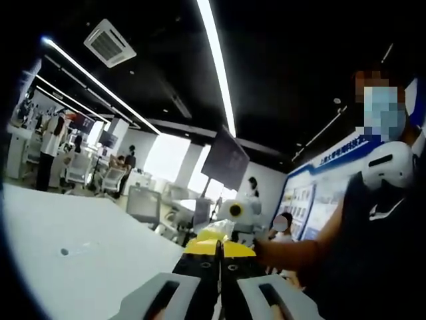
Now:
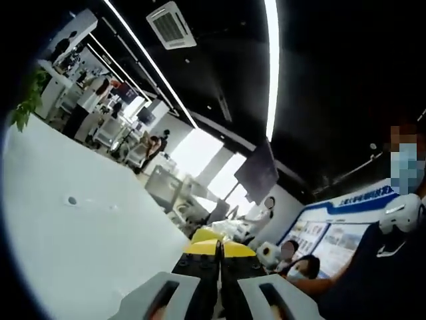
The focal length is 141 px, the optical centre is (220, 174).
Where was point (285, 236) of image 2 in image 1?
[278, 209]
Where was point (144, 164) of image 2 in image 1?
[120, 187]
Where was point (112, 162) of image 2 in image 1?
[89, 198]
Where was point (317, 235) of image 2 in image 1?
[307, 199]
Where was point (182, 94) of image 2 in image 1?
[137, 106]
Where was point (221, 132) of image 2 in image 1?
[185, 130]
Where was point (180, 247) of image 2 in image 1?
[174, 257]
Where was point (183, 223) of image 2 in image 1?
[174, 231]
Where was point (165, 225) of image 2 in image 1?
[155, 240]
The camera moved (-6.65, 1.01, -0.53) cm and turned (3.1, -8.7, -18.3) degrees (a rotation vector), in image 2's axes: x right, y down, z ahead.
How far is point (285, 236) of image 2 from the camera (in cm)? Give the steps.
In image 1: (278, 209)
Lens distortion: too large to triangulate
Estimated depth ~ 365.3 cm
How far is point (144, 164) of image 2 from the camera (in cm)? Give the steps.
In image 1: (120, 187)
Lens distortion: too large to triangulate
Estimated depth ~ 335.8 cm
